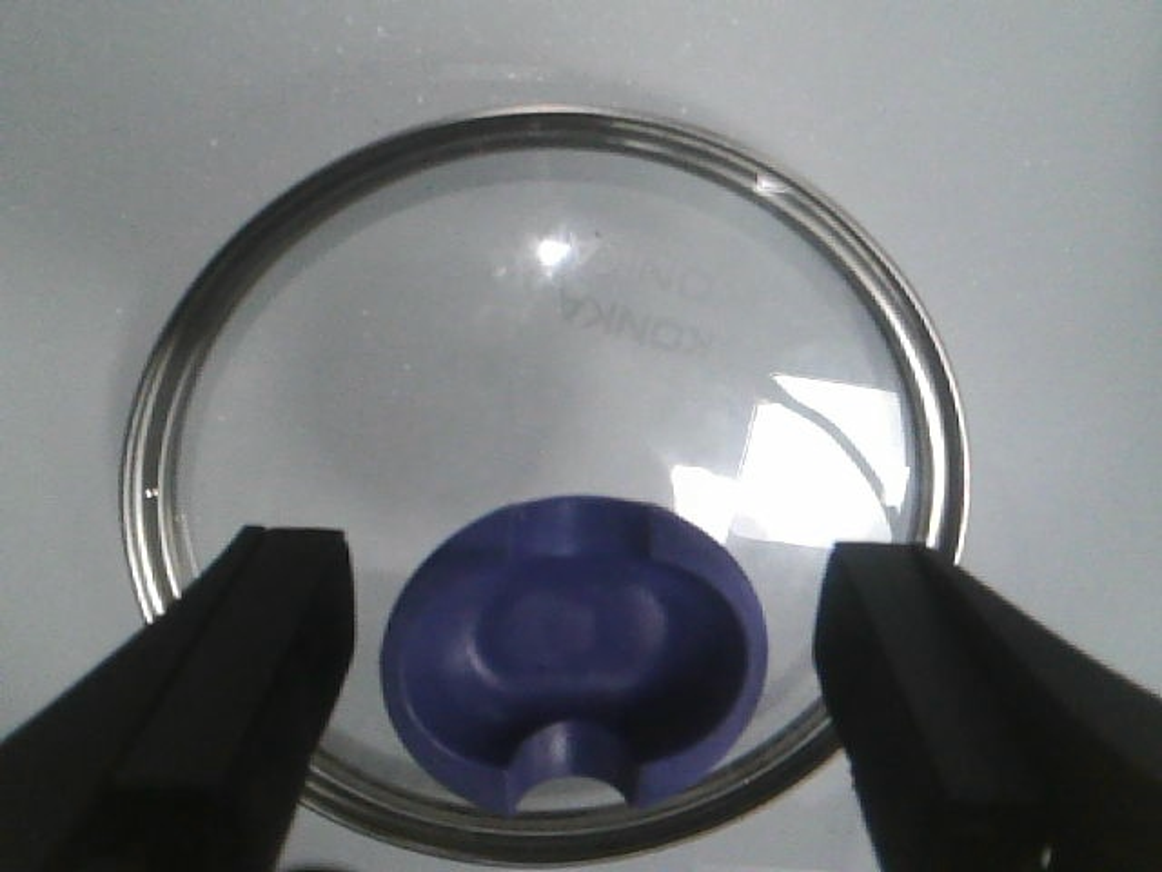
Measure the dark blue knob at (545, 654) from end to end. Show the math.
Physical span ~ 5.9 cm
Opposite edges: (381, 663), (765, 642)
Apparent span = sqrt((765 - 381)**2 + (663 - 642)**2) = 385 px
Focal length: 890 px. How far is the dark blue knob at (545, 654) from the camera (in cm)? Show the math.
Depth = focal length * physical span / apparent span = 890 * 5.9 / 385 = 13.6 cm
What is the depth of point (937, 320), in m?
0.187
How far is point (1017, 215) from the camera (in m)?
0.183
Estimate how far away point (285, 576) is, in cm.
9.5
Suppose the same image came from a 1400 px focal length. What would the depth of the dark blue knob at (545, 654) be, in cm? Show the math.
Depth = focal length * physical span / apparent span = 1400 * 5.9 / 385 = 21.5 cm
